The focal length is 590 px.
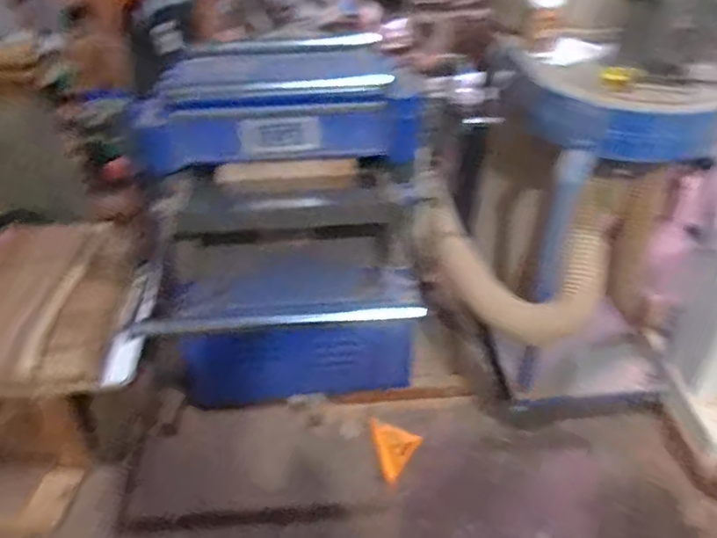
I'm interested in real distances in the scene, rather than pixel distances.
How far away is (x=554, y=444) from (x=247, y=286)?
105.0 centimetres

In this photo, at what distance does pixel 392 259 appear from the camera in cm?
172.4

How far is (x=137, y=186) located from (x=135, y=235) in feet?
0.758

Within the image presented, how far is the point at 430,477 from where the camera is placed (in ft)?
6.022

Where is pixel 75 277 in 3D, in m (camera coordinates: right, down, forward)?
(-0.768, 0.023, 1.593)

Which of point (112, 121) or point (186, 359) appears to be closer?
point (112, 121)

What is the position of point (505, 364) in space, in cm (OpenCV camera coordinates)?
(47.8, 30.9, 190.7)

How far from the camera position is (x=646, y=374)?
173.5 cm

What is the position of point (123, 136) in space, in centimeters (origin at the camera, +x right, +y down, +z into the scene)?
(-55.7, -31.4, 139.3)

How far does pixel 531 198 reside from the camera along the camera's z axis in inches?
72.21

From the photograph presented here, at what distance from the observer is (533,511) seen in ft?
5.822

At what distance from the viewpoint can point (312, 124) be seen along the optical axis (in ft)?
4.939

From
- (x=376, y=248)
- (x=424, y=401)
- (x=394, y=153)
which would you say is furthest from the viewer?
(x=424, y=401)

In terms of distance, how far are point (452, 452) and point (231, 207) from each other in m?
1.014

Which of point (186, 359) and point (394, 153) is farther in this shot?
point (186, 359)

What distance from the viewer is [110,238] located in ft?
5.469

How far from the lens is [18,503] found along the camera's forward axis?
164.6 cm

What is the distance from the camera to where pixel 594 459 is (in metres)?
1.747

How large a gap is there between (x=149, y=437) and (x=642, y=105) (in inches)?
63.90

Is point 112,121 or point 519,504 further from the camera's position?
point 519,504

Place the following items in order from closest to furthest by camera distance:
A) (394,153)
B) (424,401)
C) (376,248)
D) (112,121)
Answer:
(112,121) < (394,153) < (376,248) < (424,401)

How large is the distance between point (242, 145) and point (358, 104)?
12.31 inches

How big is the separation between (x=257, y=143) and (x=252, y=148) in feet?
0.058
